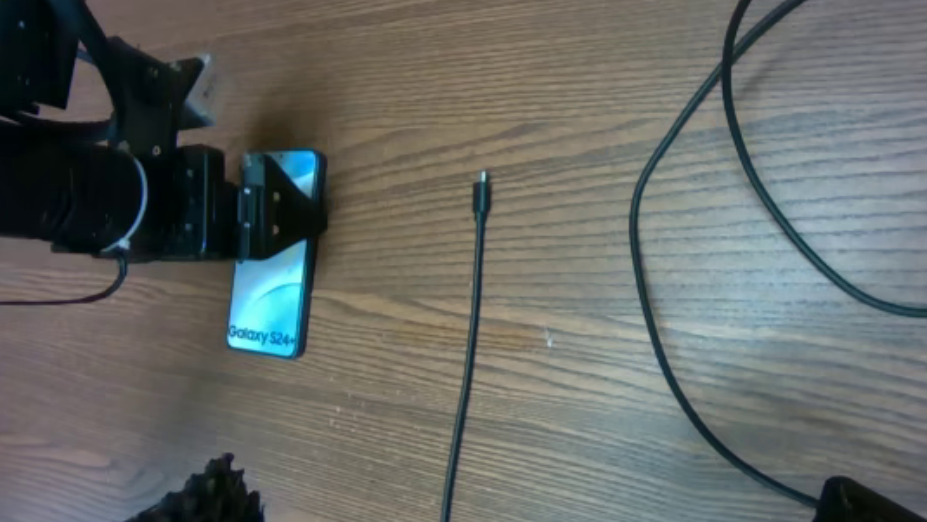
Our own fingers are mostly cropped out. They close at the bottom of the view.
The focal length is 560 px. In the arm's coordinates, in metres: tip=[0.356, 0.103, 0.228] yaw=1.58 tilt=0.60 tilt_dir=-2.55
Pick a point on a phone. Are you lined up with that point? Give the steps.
Phone: at (274, 281)
Where the gripper would land, going straight down: (690, 385)
Error right in the picture ≈ -0.304 m
Error up in the picture ≈ 0.064 m
Picture right, in the arm's axes = (cos(yaw), sin(yaw)) = (cos(1.58), sin(1.58)) = (-0.009, 1.000)
Picture up, in the arm's axes = (-sin(yaw), cos(yaw)) = (-1.000, -0.009)
Move = error right × picture right + error up × picture up = -0.304 × (-0.009, 1.000) + 0.064 × (-1.000, -0.009) = (-0.061, -0.305) m
New position = tip + move = (0.356, 0.103) + (-0.061, -0.305) = (0.295, -0.202) m
Length of the move = √((-0.061)² + (-0.305)²) = 0.311 m
Lined up (within 0.02 m)? 0.311 ≥ 0.02, so no
